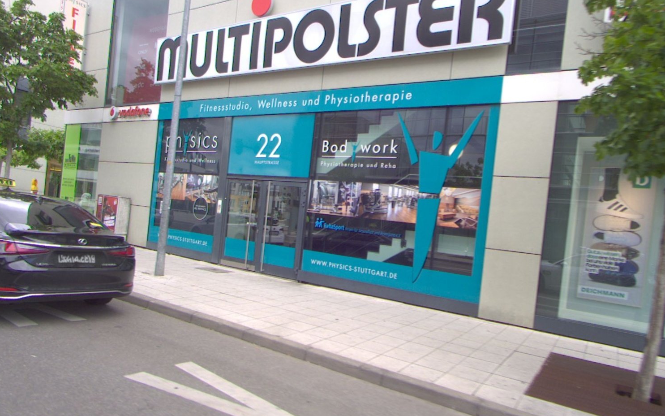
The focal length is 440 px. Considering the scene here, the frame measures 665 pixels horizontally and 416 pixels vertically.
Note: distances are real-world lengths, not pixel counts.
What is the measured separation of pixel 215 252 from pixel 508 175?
7451 millimetres

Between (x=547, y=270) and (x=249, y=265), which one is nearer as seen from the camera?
(x=547, y=270)

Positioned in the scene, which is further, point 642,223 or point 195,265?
point 195,265

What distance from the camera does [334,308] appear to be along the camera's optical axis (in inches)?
294

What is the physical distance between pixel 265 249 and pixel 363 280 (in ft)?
9.15

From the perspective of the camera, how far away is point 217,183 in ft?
38.6

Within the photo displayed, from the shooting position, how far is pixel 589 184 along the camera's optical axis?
792cm

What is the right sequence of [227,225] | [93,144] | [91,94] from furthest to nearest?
1. [93,144]
2. [91,94]
3. [227,225]

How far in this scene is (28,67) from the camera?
502 inches

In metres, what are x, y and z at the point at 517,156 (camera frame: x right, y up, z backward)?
(3.17, 0.85, -7.44)

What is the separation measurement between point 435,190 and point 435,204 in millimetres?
239

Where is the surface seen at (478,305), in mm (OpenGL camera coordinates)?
(2574, -1653, -7595)

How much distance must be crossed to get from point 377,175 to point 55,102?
10774mm

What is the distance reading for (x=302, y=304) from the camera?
751 cm

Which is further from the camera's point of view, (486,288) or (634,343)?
(486,288)

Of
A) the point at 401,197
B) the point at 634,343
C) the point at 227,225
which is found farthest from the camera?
the point at 227,225

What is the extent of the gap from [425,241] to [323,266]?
243 centimetres

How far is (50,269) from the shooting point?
5.14 meters

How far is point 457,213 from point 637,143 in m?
3.64

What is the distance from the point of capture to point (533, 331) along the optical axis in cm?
697

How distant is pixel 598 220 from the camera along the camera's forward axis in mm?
7633

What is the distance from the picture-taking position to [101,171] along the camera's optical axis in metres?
14.9

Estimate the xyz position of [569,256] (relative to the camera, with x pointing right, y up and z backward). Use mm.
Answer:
(4080, -800, -7363)
